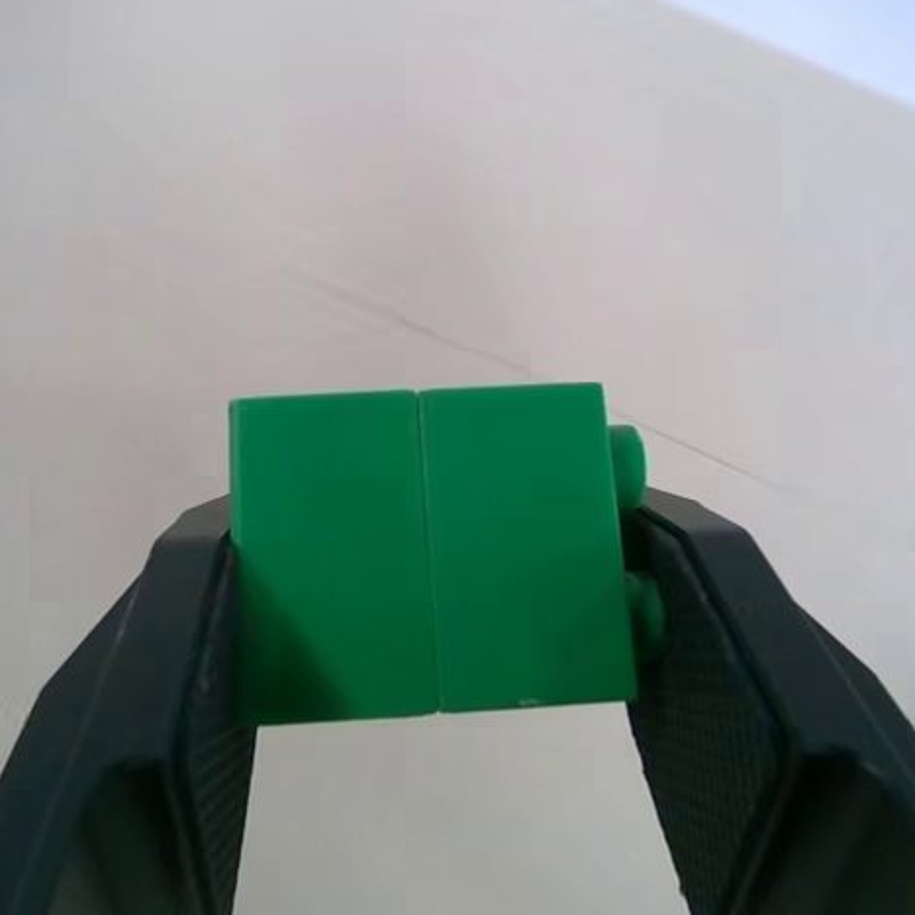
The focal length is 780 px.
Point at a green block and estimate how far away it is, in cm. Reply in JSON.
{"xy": [330, 524], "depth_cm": 7.8}
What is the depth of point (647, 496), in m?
0.09
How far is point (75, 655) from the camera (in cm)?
6.4
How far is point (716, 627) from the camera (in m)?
0.07
